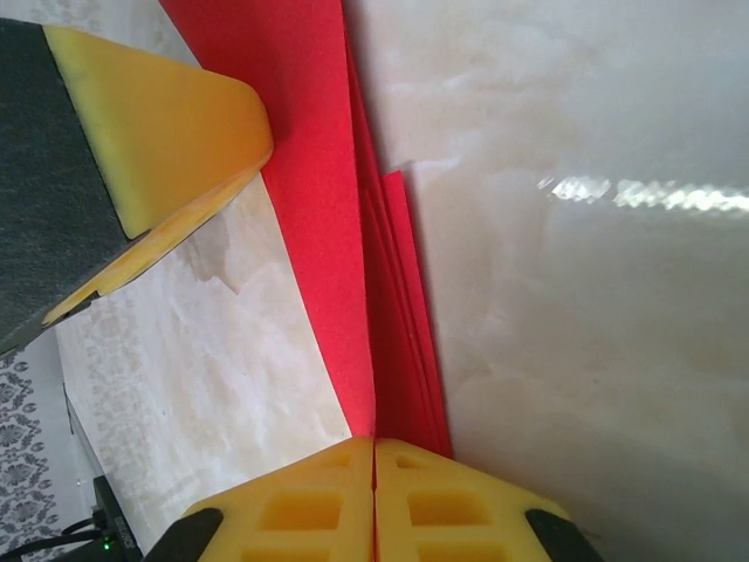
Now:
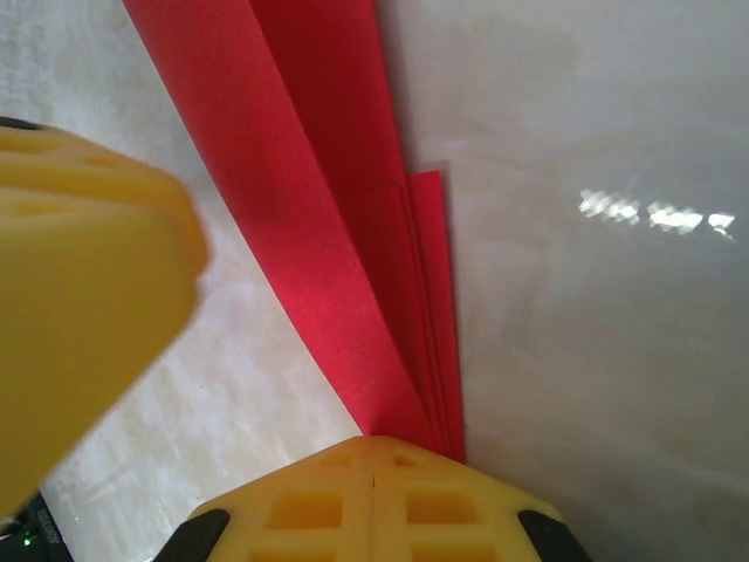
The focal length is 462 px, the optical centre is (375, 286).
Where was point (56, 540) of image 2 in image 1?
[132, 545]
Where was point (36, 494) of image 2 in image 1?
[114, 503]
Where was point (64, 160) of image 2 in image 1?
moved
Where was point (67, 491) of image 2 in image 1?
[141, 499]
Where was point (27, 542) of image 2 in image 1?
[106, 547]
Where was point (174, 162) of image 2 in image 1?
hidden
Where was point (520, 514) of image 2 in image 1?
on the gripper
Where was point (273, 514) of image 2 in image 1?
on the gripper
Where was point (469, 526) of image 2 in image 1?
on the gripper
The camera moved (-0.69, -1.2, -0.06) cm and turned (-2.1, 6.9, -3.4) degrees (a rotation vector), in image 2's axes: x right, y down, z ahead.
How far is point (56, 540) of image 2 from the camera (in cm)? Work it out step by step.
Same point in image 1: (132, 545)
Lens distortion: small
Corrected for the turn = (132, 545) rotated by (2.1, -6.9, 3.4) degrees = (46, 525)
Parallax in y = 525 − 540 = -15 px
Pixels from centre = 525 − 286 = 239 px
Depth = (focal length × move down − pixels from centre × move ahead) / parallax = (462 × (-1.2) − 239 × (-0.06)) / (-15) = (-554.4 − (-14.34)) / (-15) = -540.06 / (-15) = 36.0 cm
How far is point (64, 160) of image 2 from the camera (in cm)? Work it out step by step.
Same point in image 1: it moved, so can't triangulate
Depth ≈ 6.6 cm
